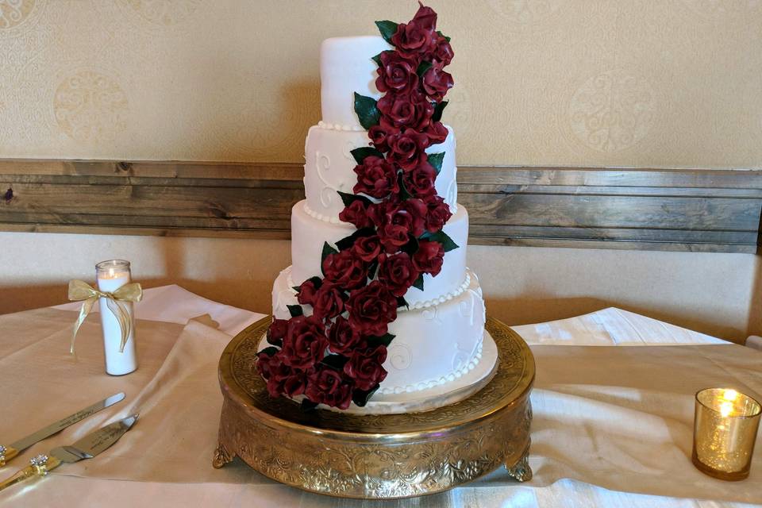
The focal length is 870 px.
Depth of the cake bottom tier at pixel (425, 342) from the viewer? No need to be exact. About 125 centimetres
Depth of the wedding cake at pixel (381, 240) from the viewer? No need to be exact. About 117 centimetres
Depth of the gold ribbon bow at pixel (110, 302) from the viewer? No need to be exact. About 153 centimetres
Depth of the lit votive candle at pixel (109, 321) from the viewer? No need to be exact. About 154 centimetres
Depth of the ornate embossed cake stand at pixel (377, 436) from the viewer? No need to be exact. About 116 centimetres
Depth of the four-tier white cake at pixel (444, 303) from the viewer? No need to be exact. About 128 centimetres
